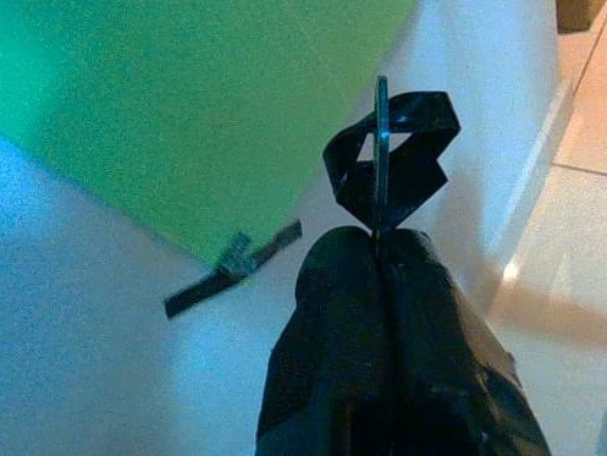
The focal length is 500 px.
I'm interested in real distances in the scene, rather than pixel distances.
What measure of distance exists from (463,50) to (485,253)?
13.14 inches

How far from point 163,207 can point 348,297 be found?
0.755 feet

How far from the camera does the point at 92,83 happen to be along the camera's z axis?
0.238m

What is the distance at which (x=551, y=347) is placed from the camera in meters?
0.724

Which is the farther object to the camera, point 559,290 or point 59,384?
point 559,290

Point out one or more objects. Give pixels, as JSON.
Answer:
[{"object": "black key ring", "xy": [387, 159]}]

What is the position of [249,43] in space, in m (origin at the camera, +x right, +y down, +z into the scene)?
(-0.032, -0.109, 0.295)

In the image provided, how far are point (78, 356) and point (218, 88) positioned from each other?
16.8 centimetres

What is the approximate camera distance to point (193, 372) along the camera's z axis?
0.346m

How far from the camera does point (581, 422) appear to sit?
0.668 metres

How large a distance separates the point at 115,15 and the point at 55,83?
0.043m

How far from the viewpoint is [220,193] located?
1.023 feet

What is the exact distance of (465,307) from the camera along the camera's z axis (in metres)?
0.072

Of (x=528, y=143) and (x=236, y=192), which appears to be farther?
(x=528, y=143)

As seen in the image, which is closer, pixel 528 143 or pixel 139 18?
pixel 139 18

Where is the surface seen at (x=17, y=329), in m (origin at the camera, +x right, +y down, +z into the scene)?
(-0.140, 0.050, 0.253)

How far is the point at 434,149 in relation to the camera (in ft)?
0.387

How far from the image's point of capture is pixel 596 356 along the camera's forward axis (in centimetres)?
69.5
